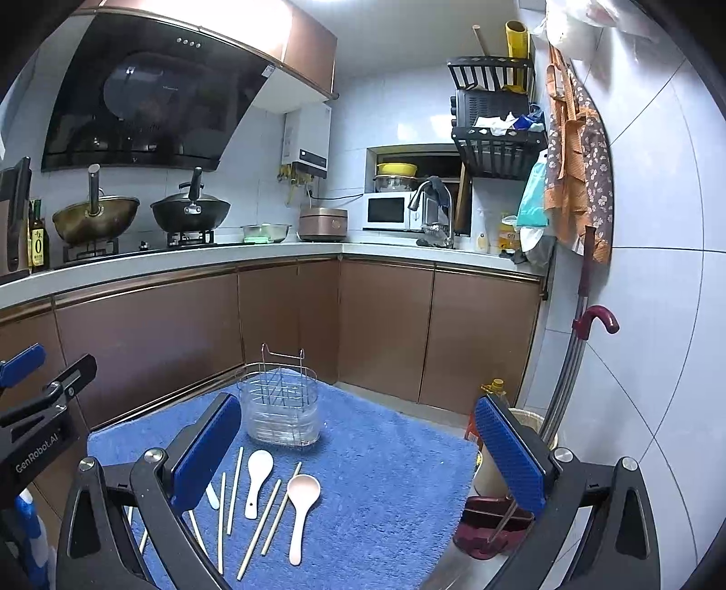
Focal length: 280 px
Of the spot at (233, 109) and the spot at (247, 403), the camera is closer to the spot at (247, 403).
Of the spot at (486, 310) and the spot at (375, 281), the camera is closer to the spot at (486, 310).
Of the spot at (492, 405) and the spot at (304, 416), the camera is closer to the spot at (492, 405).
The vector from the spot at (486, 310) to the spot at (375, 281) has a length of 49.9 centimeters.
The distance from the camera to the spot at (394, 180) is 164.0 centimeters.
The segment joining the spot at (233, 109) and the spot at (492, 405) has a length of 134.2 centimeters.
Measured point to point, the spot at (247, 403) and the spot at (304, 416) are 10.8 centimeters apart.
